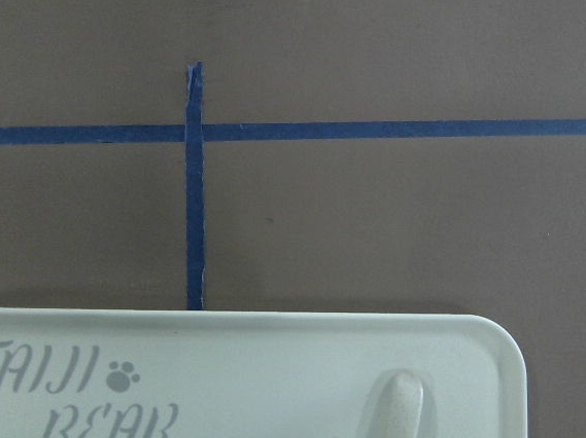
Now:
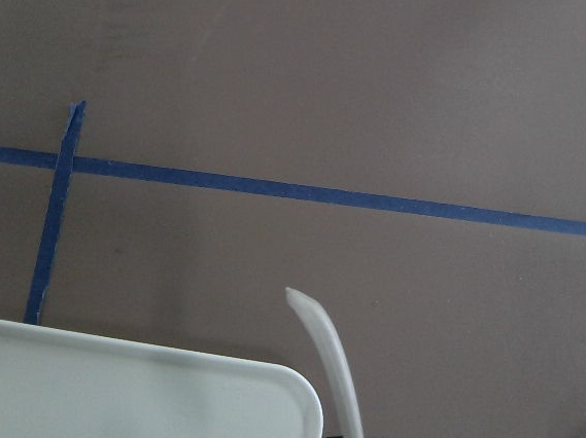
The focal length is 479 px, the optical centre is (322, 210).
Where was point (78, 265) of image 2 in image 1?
[232, 241]
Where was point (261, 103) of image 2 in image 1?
[386, 37]
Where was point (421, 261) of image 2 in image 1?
[585, 184]
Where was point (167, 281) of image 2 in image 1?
[327, 244]
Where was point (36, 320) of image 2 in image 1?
[201, 305]
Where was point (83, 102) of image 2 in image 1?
[200, 63]
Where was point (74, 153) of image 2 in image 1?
[202, 121]
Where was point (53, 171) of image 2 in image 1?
[183, 143]
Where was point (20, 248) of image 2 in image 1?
[167, 232]
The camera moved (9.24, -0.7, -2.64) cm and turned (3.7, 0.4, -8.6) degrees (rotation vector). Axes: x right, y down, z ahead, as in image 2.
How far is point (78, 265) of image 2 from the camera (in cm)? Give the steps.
Match in image 1: (232, 241)
Lens distortion: small
Without the rotation = (232, 241) rotated by (-3.7, -0.4, 8.6) degrees = (222, 258)
Parallax in x = 222 − 78 = 144 px
Pixels from centre = 222 − 322 = -100 px
Depth = (focal length × move right − pixels from centre × move ahead) ÷ parallax = (479 × 9.24 − (-100) × (-2.64)) ÷ 144 = (4425.96 − 264) ÷ 144 = 4161.96 ÷ 144 = 28.9 cm
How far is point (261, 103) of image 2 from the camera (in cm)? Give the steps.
Match in image 1: (386, 37)
Lens distortion: small
Without the rotation = (386, 37) rotated by (-3.7, -0.4, 8.6) degrees = (404, 82)
Parallax in x = 404 − 261 = 143 px
Pixels from centre = 404 − 322 = 82 px
Depth = (focal length × move right − pixels from centre × move ahead) ÷ parallax = (479 × 9.24 − 82 × (-2.64)) ÷ 143 = (4425.96 − (-216.48)) ÷ 143 = 4642.44 ÷ 143 = 32.5 cm
